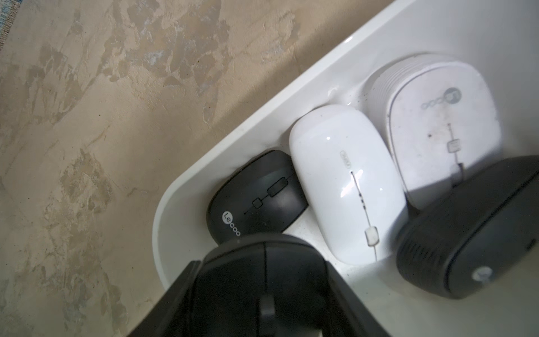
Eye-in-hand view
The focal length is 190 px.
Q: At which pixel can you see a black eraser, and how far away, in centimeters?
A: There isn't a black eraser in this view.
Q: Locate a ribbed black mouse with one point.
A: (466, 227)
Q: Locate a flat black mouse with one point.
A: (256, 195)
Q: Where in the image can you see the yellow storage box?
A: I can't find the yellow storage box in this picture.
